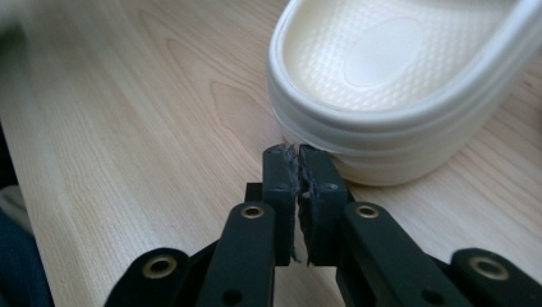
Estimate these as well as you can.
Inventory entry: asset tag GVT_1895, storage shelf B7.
Give me the depth of the table at x=139, y=120.
0.167 metres
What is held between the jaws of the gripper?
Nothing
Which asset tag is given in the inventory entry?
The asset tag is GVT_1895.
What is the direct line distance between the spot at x=362, y=218 and the table at x=139, y=120?
0.147 metres
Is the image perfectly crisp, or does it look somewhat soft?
Somewhat soft
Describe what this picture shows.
A black two-fingered gripper reaches over a light wood-grain surface toward a white, shoe-like object with a textured inside.
